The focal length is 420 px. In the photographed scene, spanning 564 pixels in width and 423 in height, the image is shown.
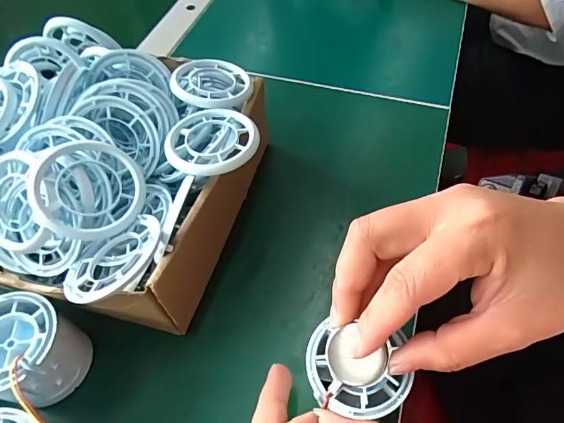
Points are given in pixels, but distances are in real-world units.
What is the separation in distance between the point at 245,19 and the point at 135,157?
38.6 centimetres

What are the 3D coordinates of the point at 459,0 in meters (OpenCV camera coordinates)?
(0.206, -0.244, 0.470)

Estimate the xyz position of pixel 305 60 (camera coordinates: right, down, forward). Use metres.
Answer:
(0.036, -0.227, 0.628)

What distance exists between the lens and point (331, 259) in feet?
0.999

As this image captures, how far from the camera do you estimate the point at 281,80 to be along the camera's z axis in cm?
42.2

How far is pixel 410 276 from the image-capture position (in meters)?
0.178

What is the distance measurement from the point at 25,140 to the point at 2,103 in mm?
41

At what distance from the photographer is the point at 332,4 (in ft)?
1.836

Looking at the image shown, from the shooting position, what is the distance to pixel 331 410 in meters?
0.206

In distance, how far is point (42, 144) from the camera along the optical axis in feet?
0.862

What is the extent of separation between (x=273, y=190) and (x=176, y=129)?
11.1 centimetres

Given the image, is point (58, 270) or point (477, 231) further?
point (58, 270)

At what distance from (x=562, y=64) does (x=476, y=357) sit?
1.909 ft

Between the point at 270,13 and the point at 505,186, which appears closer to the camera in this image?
the point at 505,186

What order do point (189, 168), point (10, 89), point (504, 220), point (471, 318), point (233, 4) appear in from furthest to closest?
point (233, 4), point (10, 89), point (189, 168), point (471, 318), point (504, 220)

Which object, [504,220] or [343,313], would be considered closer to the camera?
[504,220]

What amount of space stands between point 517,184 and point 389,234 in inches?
4.91

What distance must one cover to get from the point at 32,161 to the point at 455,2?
1.528ft

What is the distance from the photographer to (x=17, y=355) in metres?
0.245

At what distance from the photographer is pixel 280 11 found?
1.954 ft

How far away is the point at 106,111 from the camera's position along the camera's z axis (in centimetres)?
26.7

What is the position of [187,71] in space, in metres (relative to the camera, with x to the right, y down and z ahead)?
(-0.069, -0.104, 0.316)

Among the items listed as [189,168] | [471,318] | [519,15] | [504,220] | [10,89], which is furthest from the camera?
[519,15]
